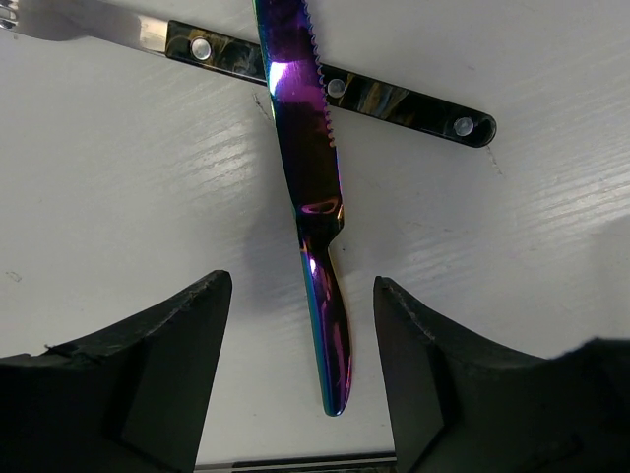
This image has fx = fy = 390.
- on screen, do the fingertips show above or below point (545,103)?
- In the photo, the fingertips are below point (545,103).
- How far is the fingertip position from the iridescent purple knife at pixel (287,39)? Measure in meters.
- 0.085 m, roughly.
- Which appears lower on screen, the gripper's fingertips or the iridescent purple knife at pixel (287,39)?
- In the image, the gripper's fingertips appear lower than the iridescent purple knife at pixel (287,39).
